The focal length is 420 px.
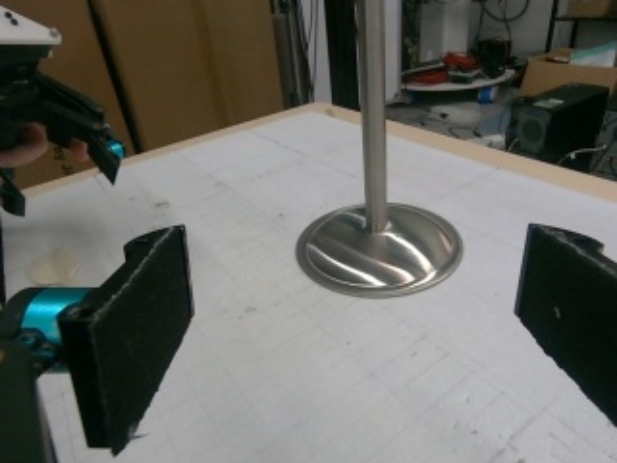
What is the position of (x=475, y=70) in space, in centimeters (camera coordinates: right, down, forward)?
(123.5, -119.3, 308.8)

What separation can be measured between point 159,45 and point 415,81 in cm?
195.1

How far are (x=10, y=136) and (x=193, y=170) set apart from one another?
0.874ft

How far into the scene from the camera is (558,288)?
84mm

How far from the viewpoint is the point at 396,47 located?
2883 mm

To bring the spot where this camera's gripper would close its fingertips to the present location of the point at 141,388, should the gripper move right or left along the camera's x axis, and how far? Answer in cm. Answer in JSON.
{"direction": "left", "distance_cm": 3.9}

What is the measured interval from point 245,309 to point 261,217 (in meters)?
0.15

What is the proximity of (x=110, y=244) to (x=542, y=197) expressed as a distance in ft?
1.45

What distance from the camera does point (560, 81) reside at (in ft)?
7.55

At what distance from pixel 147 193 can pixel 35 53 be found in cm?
24.2

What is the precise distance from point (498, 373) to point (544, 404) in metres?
0.03

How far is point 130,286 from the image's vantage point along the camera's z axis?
7.2 centimetres

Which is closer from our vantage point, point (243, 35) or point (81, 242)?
point (81, 242)

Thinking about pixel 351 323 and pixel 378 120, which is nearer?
pixel 351 323

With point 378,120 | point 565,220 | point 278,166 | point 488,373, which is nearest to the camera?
point 488,373

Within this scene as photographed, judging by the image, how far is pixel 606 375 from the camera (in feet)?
0.24

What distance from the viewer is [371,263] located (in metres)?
0.34

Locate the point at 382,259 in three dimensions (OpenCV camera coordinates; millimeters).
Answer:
(60, 23, 341)

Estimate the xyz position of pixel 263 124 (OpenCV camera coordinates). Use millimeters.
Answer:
(-79, -188, 734)

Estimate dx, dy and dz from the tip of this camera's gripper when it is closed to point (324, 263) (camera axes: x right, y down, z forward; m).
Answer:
(0.005, 0.018, 0.239)

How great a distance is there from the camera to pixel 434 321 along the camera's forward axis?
0.28 m

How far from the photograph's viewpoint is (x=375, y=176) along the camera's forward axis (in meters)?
0.34

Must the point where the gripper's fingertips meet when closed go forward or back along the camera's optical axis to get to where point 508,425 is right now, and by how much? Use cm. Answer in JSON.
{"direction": "forward", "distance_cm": 10.2}

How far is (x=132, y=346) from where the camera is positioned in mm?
72

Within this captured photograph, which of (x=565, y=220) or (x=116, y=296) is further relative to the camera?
(x=565, y=220)

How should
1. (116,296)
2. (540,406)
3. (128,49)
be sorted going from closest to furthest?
(116,296) → (540,406) → (128,49)

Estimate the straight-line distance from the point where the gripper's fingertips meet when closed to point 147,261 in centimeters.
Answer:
5.2
